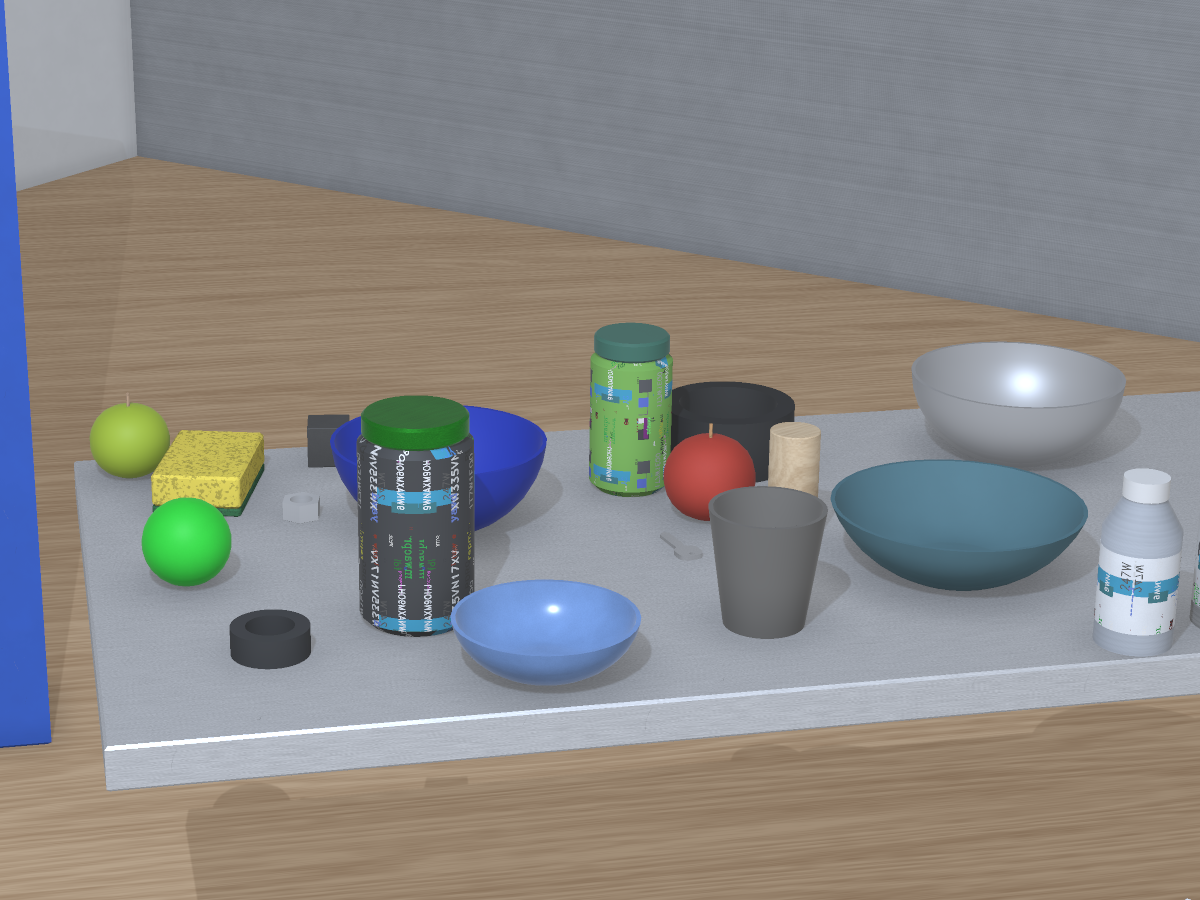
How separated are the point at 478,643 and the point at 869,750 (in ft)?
4.983

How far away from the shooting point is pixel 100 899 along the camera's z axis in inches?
106.74

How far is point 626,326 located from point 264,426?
87.24 inches

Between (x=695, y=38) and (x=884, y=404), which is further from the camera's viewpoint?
(x=695, y=38)

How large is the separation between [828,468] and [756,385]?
0.300 ft

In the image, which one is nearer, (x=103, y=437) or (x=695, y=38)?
(x=103, y=437)

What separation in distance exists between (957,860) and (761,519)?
1173mm

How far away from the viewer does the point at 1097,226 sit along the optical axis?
4616 mm

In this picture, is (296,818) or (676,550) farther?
(296,818)

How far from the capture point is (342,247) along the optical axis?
507.6 cm

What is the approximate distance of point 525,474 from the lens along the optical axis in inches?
72.63

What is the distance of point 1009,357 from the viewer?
2.113 m

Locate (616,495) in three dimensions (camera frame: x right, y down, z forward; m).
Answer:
(0.012, 0.034, 1.952)

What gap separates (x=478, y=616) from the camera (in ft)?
5.523

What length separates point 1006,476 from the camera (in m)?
1.882

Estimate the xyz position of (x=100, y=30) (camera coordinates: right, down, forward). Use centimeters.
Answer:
(-106.8, -89.7, 557.2)

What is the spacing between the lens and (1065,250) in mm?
4662
